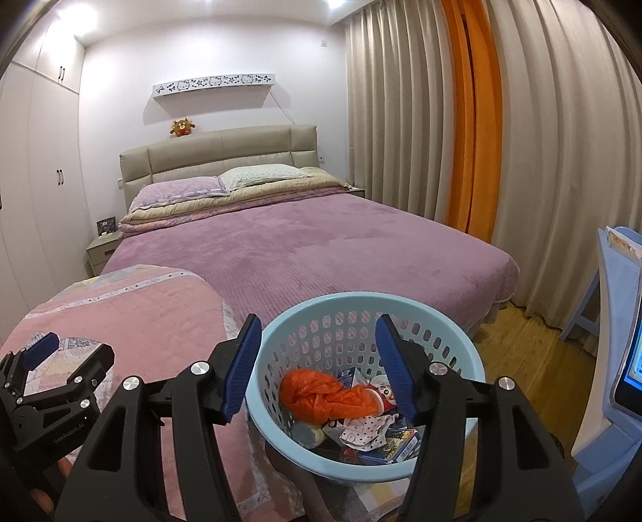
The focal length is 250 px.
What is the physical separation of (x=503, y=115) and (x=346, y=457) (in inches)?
72.57

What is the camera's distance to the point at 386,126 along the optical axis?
1906mm

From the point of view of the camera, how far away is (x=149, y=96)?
4.742ft

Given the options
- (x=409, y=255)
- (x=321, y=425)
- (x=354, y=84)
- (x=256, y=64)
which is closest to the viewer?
(x=321, y=425)

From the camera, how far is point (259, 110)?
2027mm

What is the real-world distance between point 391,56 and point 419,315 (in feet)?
7.596

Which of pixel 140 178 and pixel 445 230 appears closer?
pixel 445 230

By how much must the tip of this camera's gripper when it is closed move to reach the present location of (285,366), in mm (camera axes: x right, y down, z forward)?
(-49, 105, 183)

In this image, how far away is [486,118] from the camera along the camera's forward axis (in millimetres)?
1144

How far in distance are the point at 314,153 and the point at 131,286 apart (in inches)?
89.38

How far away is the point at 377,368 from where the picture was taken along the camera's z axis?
39.3 cm

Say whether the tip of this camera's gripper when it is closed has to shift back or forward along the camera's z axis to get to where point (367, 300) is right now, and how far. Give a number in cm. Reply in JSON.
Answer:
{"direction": "forward", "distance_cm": 22.7}

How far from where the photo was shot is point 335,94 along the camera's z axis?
2277 mm

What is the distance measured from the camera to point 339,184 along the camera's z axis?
6.199 feet

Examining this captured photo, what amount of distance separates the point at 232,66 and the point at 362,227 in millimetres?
2027

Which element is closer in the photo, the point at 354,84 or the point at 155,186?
the point at 155,186

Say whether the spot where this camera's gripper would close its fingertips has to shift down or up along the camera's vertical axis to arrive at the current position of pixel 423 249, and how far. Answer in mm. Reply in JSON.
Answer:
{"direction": "up", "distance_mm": 84}

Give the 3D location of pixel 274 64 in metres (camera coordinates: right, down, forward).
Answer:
(-0.461, -1.954, 1.853)

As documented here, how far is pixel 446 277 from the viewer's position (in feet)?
2.387

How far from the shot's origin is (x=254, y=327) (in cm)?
11.6

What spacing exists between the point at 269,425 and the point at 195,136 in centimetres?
224.1

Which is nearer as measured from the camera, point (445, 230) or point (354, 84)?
point (445, 230)

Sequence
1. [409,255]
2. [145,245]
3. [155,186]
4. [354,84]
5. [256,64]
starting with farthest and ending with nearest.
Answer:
[354,84], [256,64], [155,186], [145,245], [409,255]

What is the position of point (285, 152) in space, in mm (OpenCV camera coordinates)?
(-339, -1022, 2163)

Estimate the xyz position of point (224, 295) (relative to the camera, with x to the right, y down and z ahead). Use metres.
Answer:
(-0.277, 0.097, 0.666)

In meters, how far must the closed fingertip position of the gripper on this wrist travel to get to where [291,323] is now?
0.199

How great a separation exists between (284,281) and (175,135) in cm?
194.3
